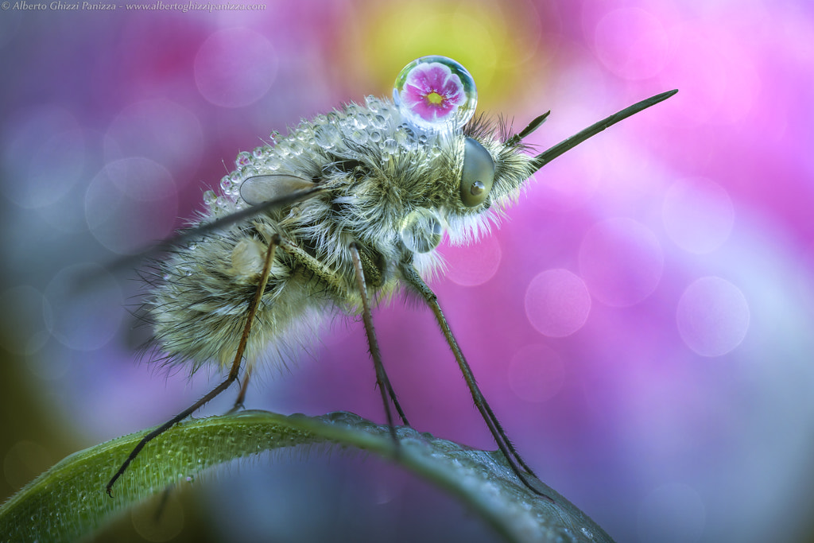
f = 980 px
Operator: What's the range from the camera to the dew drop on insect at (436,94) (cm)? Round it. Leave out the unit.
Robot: 2
